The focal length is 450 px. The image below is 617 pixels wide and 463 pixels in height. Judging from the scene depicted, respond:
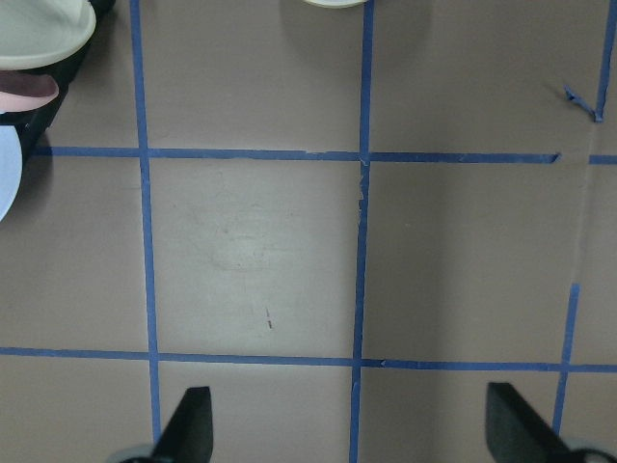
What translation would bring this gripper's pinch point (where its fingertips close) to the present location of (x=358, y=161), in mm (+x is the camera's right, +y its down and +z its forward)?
(38, -135, 321)

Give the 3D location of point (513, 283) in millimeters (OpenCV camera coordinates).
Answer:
(226, 56, 501)

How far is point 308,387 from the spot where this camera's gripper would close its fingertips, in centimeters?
39.4

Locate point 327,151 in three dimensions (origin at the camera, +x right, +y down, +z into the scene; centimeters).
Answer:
(1.7, -8.7, 48.0)

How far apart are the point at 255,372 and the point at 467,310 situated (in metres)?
0.26

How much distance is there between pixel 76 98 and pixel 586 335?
623mm

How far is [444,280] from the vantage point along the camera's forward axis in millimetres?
503

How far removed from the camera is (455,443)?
1.779 ft

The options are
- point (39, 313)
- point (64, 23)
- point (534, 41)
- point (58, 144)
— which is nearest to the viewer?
point (64, 23)

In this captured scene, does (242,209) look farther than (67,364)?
No

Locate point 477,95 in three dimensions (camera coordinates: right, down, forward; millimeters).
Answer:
(173, -143, 464)

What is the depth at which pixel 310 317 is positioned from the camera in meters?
0.52

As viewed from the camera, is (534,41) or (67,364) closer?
(534,41)

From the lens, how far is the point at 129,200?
0.49 m

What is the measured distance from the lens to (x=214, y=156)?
1.587 ft

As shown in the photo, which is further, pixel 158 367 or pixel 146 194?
pixel 158 367

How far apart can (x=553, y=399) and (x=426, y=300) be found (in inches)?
7.79

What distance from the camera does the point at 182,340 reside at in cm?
52.6

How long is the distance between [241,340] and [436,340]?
0.23 m

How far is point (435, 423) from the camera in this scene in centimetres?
53.8

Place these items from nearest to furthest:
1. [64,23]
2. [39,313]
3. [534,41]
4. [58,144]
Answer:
[64,23] < [534,41] < [58,144] < [39,313]

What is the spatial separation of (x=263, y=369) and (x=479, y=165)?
1.105 feet

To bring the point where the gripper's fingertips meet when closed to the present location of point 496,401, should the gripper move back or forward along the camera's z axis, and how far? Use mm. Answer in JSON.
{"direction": "back", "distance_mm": 25}

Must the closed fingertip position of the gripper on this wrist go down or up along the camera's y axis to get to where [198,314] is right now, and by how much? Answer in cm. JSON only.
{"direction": "down", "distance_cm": 3.7}

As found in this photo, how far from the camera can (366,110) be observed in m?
0.47

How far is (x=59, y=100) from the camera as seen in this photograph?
47.1cm

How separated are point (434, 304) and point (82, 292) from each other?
0.41 m
